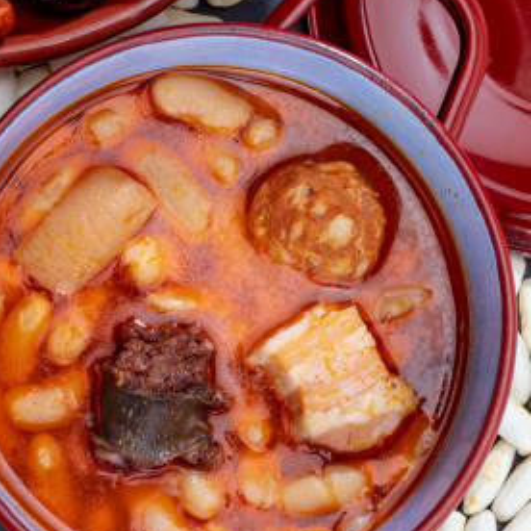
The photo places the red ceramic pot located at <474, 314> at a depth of 0.379 meters.
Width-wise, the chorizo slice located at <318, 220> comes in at 0.030 meters.
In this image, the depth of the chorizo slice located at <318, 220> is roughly 0.367 meters.
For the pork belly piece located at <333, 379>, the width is 0.034 meters.
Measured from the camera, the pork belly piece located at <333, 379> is 0.376 meters away.
